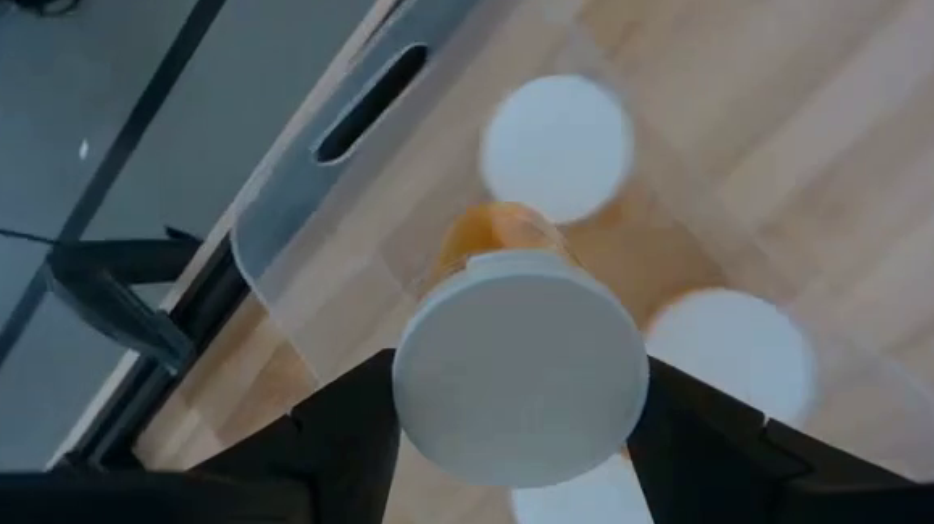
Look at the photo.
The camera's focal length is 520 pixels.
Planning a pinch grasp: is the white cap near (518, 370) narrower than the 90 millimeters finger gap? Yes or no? Yes.
